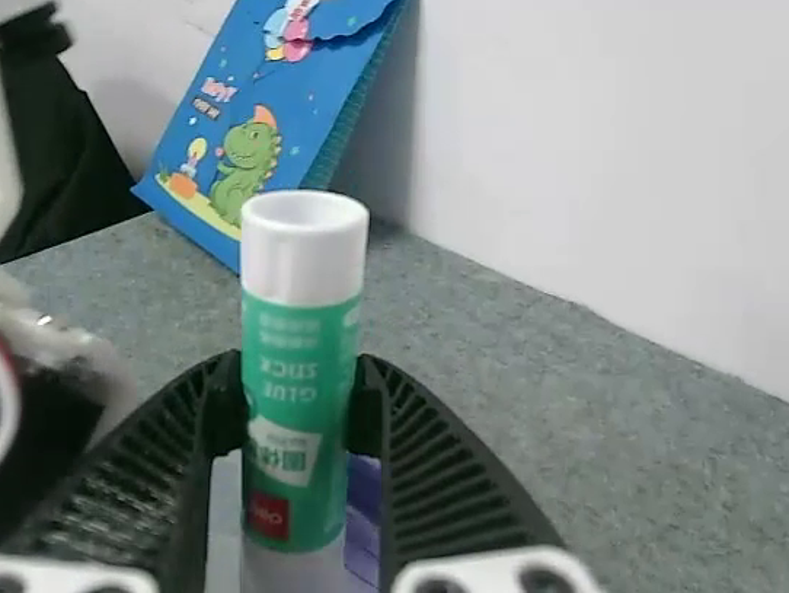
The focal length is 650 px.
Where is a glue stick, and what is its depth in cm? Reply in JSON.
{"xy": [302, 268], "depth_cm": 10.5}
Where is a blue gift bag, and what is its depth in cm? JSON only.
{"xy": [267, 115], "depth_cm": 57.2}
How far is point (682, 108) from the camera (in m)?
0.401
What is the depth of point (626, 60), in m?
0.418
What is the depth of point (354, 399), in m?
0.120
